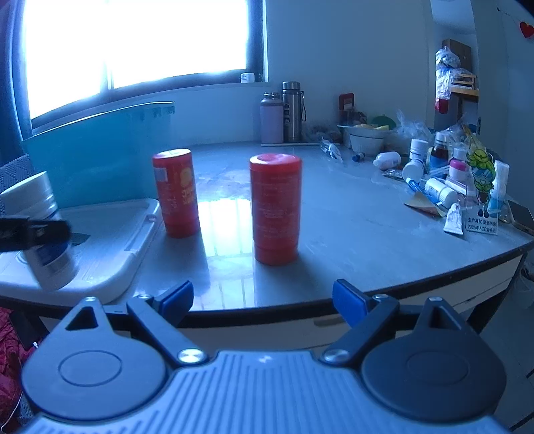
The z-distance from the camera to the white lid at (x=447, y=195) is 35.6 cm.
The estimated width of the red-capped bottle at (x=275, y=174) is 4.5 cm.
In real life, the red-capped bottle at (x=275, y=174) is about 10.9 cm long.
